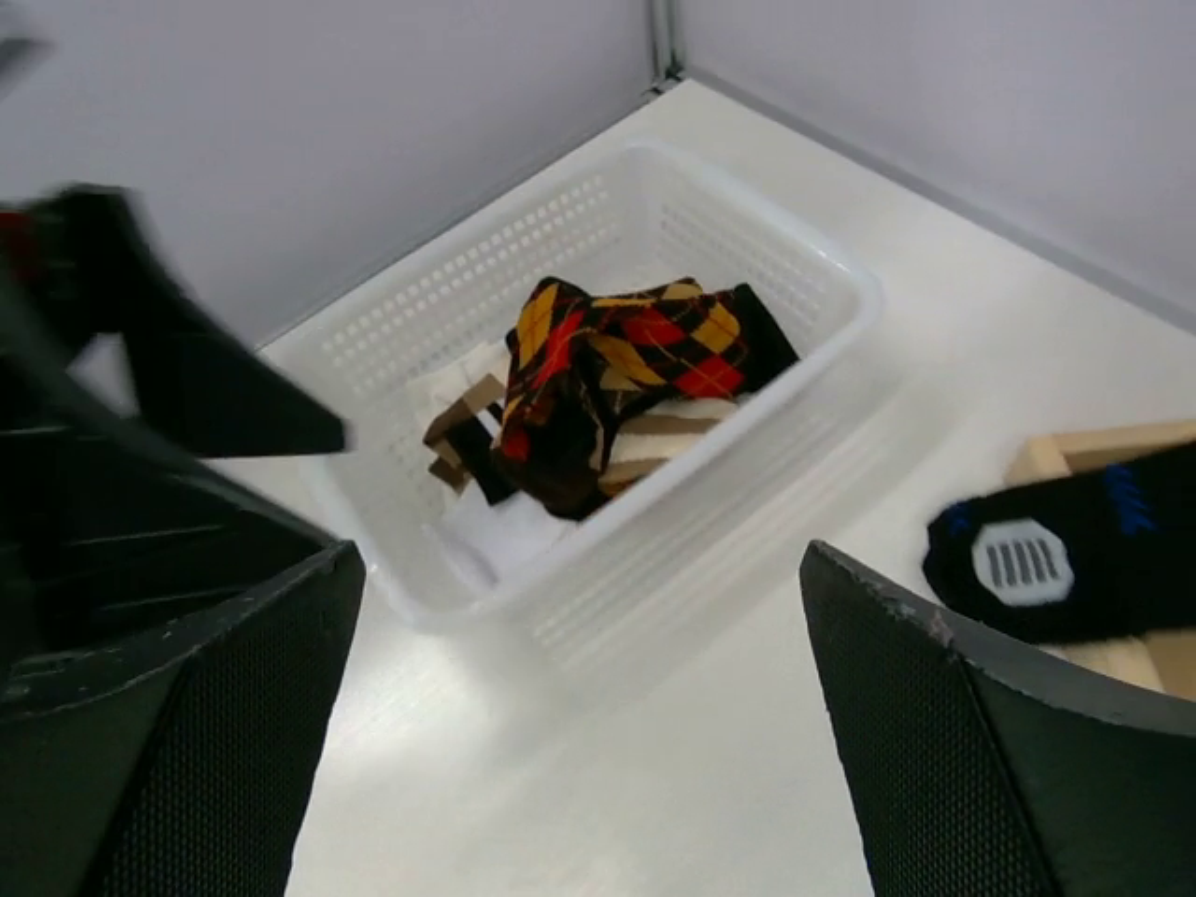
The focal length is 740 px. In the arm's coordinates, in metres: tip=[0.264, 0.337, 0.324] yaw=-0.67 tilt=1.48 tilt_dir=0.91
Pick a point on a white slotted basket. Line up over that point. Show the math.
White slotted basket: at (823, 262)
Going straight down, the gripper lands at: (663, 809)
Error right in the picture ≈ 0.124 m
Error up in the picture ≈ 0.300 m
Picture right, in the arm's axes = (cos(yaw), sin(yaw)) = (cos(-0.67), sin(-0.67)) = (0.784, -0.621)
Picture up, in the arm's axes = (-sin(yaw), cos(yaw)) = (0.621, 0.784)
Move = error right × picture right + error up × picture up = 0.124 × (0.784, -0.621) + 0.300 × (0.621, 0.784) = (0.284, 0.158) m
Target = tip + move = (0.264, 0.337) + (0.284, 0.158) = (0.548, 0.495) m
Distance to move = √(0.284² + 0.158²) = 0.325 m
Lined up before moving (within 0.02 m)? 0.325 ≥ 0.02, so no
